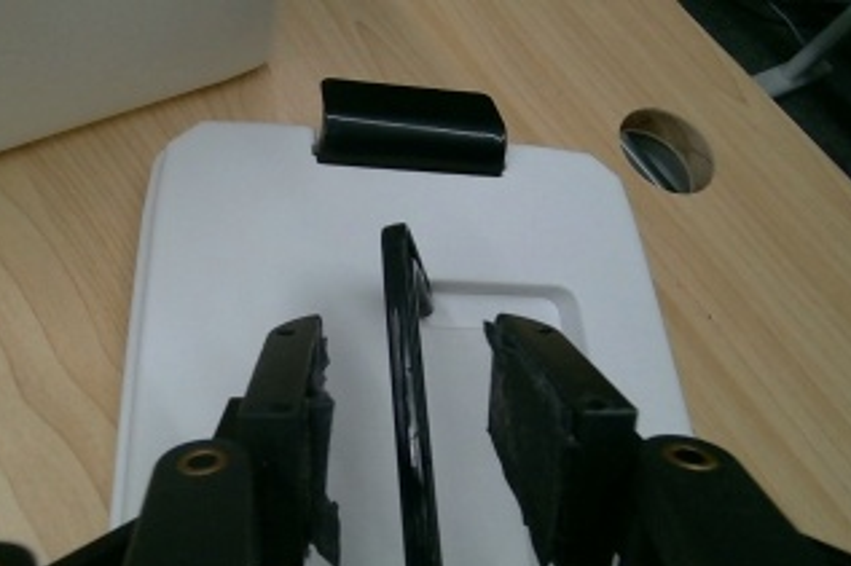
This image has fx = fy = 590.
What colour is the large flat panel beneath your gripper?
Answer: The large flat panel is white.
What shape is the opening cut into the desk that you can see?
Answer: The opening in the desk is round.
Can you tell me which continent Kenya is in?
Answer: Kenya is in Africa.
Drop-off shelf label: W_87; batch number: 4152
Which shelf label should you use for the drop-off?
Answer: The drop-off shelf label is W_87.
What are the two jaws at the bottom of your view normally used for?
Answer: Gripping and holding objects
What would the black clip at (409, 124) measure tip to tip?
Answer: 6.5 centimetres
